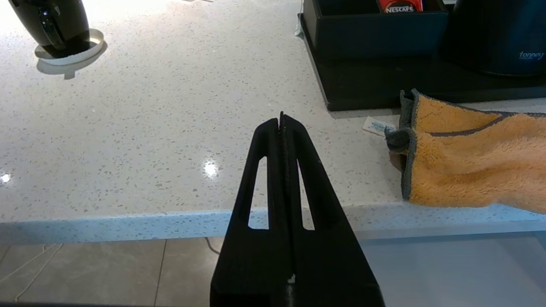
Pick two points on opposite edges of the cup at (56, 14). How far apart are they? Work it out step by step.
Actual size ≈ 8.2 cm
Opposite edges: (24, 26), (83, 6)
Apparent size = √((83 - 24)² + (26 - 6)²) = 62 px
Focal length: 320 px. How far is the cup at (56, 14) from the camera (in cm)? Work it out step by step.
Depth = focal length · actual size / apparent size = 320 · 8.2 / 62 = 42.3 cm
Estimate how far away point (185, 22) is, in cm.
52.0
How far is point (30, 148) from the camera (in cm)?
32.5
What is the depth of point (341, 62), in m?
0.403
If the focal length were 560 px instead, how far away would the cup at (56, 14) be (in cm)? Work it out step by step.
Depth = focal length · actual size / apparent size = 560 · 8.2 / 62 = 74.1 cm
